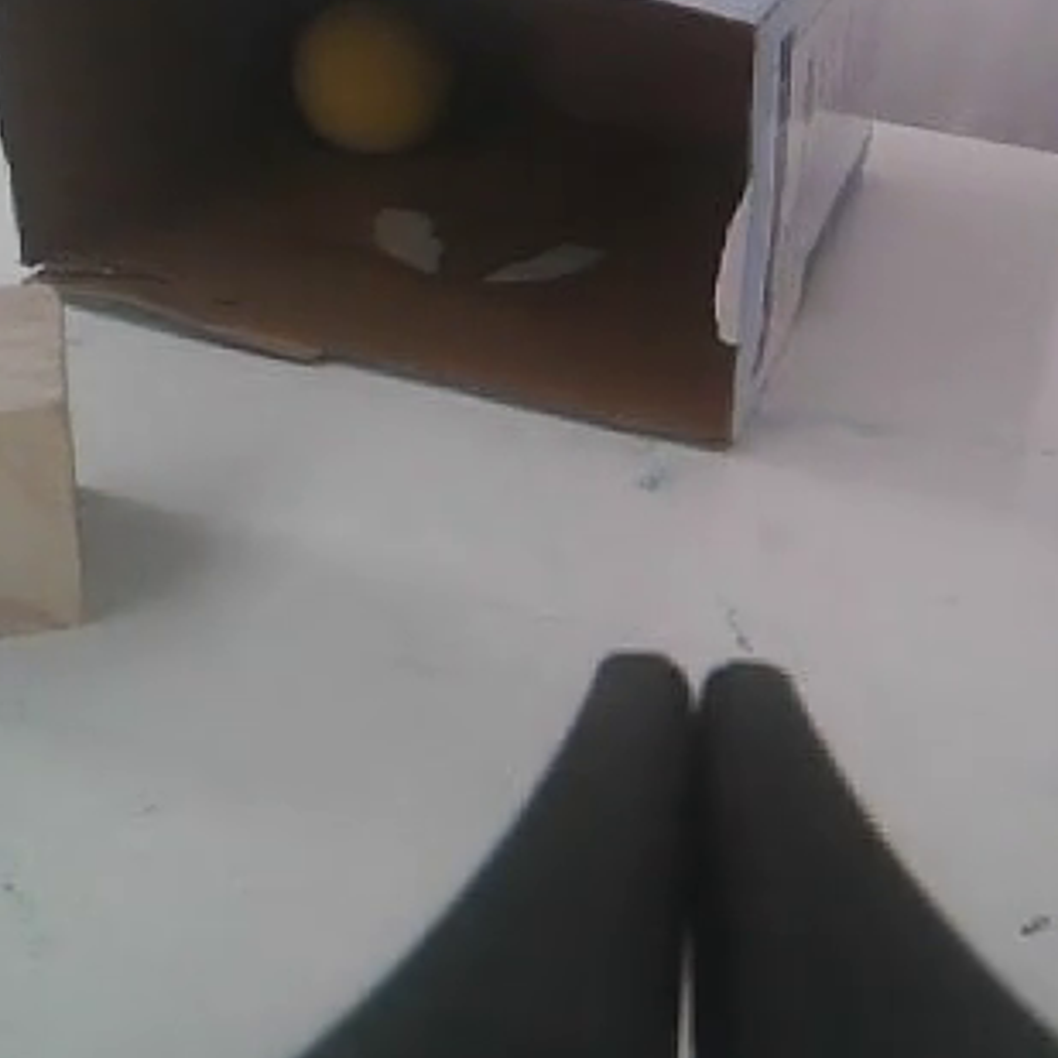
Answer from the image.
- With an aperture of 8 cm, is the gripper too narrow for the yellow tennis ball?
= no
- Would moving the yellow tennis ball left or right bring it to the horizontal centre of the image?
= right
